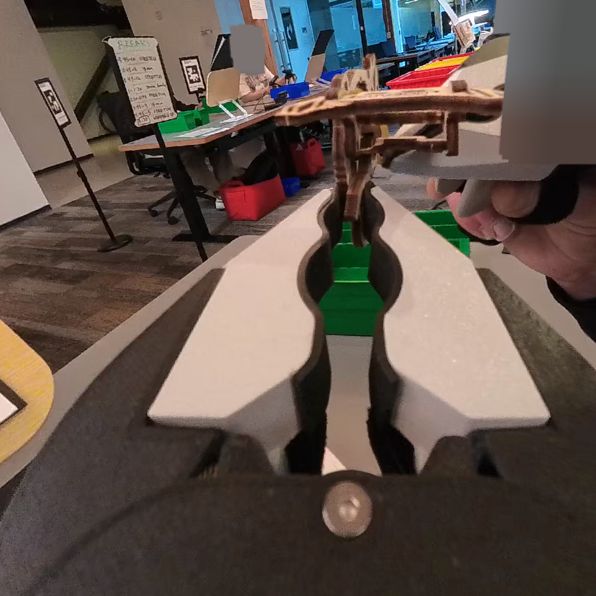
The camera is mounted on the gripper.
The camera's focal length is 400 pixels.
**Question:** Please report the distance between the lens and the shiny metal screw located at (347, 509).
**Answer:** 5.7 centimetres

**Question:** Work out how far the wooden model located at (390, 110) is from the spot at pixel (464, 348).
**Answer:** 6.4 centimetres

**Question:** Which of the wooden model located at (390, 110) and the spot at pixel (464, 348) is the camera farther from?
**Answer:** The wooden model located at (390, 110)

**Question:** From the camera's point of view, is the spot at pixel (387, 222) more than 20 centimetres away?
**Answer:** No

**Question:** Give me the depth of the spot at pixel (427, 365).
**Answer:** 7.2 centimetres

